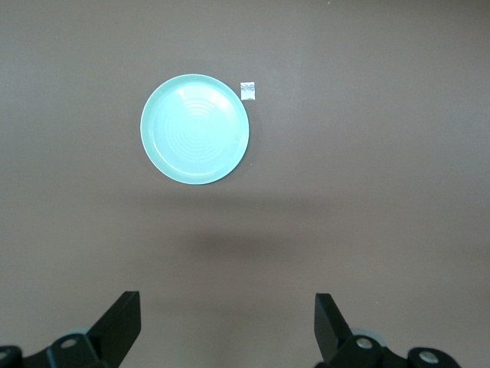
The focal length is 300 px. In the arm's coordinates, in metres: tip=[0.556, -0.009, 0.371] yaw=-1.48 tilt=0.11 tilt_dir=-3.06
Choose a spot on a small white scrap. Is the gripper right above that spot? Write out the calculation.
Small white scrap: pixel (248, 90)
Where the gripper would land: (241, 181)
Error right in the picture ~ 0.014 m
Error up in the picture ~ 0.157 m
Picture right, in the arm's axes = (cos(yaw), sin(yaw)) = (cos(-1.48), sin(-1.48)) = (0.091, -0.996)
Picture up, in the arm's axes = (-sin(yaw), cos(yaw)) = (0.996, 0.091)
Move = error right * picture right + error up * picture up = 0.014 * (0.091, -0.996) + 0.157 * (0.996, 0.091) = (0.158, 0.000) m
Goal = tip + move = (0.556, -0.009) + (0.158, 0.000) = (0.714, -0.009) m
Distance to move = sqrt(0.158**2 + 0.000**2) = 0.158 m
Lined up (within 0.02 m)? 0.158 >= 0.02, so no
